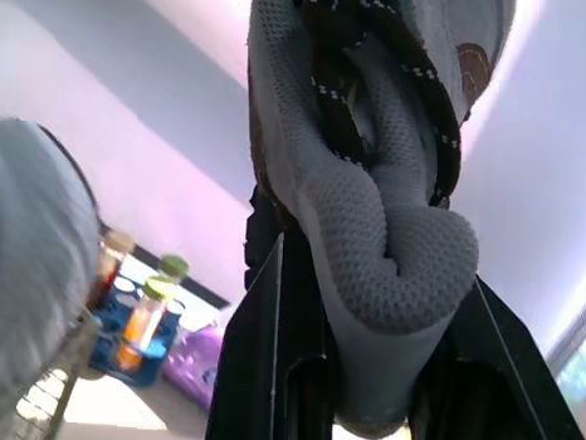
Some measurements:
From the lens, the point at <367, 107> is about 0.07 m away.
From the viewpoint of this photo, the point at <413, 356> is 0.06 m away.
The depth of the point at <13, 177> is 0.17 m.
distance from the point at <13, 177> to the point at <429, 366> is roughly 0.17 m
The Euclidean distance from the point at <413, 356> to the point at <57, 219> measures 0.17 m.
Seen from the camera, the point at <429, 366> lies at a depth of 0.07 m.
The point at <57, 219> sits 0.19 m from the camera.
